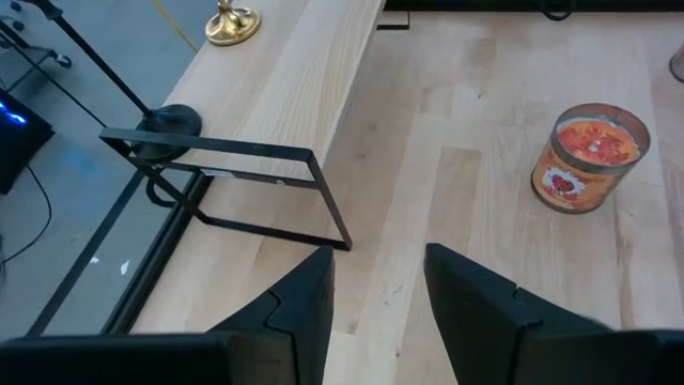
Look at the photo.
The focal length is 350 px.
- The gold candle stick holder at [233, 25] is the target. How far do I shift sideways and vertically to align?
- Left 13.8 centimeters; up 10.5 centimeters
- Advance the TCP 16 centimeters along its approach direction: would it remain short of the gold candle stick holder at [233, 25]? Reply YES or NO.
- YES
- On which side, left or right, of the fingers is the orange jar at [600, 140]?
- Right
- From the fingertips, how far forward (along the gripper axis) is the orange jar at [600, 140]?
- 23.0 centimeters
